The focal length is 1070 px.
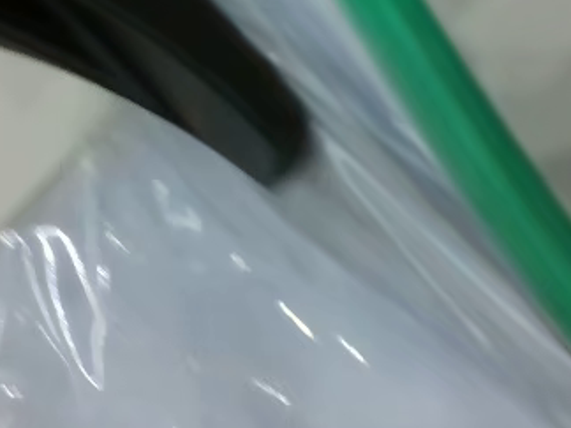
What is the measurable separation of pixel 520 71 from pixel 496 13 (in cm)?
1.7

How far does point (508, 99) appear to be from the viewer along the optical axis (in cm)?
23.2

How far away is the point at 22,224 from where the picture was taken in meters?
0.279

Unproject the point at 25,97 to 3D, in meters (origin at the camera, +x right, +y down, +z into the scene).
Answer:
(-0.071, -0.032, 0.291)

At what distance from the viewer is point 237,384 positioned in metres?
0.236

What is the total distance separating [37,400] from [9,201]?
54 millimetres

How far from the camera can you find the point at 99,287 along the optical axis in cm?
26.2

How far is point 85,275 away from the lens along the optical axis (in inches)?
10.44

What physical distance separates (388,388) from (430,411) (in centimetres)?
1.0

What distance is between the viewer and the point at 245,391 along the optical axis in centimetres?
23.4

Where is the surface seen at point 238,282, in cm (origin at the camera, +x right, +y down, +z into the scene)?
(-1.1, 1.6, 24.5)

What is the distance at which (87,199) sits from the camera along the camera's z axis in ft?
0.896

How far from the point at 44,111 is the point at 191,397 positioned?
9.3 centimetres

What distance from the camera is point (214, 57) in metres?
0.137

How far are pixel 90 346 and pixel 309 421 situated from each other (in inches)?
2.41

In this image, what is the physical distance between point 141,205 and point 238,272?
3.5 cm

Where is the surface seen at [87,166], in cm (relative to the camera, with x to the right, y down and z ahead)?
(-5.1, -1.2, 27.7)

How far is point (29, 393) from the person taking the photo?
0.259m
